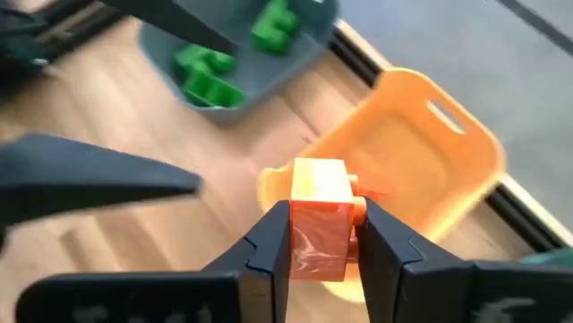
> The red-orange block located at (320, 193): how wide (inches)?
Around 0.7in across.
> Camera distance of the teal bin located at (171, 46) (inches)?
It's about 14.0in away.
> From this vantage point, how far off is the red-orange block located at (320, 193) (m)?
Depth: 0.091m.
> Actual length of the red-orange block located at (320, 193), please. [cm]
It's about 4.4cm long.
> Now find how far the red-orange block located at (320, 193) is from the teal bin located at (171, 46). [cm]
Roughly 34.5cm.
